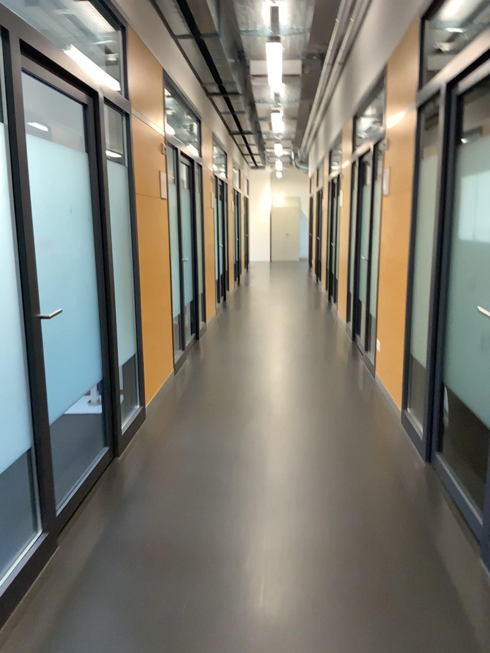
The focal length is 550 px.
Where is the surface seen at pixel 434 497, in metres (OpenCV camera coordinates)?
(0.96, 0.88, 2.79)

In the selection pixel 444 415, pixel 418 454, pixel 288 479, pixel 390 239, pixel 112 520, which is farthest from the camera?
pixel 390 239

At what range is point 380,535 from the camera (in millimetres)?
2443

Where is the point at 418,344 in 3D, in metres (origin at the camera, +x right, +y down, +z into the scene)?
(1.13, 0.13, 3.56)

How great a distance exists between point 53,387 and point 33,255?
2.00ft

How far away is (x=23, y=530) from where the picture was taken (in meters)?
2.55

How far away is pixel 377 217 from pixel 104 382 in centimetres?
263

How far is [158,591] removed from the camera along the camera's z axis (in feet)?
6.82

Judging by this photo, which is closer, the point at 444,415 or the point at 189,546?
the point at 189,546

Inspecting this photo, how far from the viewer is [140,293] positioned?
12.4ft

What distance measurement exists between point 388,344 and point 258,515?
1.91 metres

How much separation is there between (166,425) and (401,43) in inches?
129

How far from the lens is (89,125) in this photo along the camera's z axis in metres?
2.93

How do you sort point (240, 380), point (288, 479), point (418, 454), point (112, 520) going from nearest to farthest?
point (112, 520) < point (288, 479) < point (418, 454) < point (240, 380)

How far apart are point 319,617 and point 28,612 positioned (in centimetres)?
106

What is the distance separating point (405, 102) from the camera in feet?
13.1

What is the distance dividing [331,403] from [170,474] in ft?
5.24

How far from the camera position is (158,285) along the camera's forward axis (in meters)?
4.05

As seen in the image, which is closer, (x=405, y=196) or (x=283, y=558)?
(x=283, y=558)

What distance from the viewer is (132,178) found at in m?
3.70

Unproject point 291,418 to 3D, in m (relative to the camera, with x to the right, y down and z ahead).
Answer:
(0.32, 0.67, 3.88)

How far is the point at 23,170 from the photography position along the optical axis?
209cm
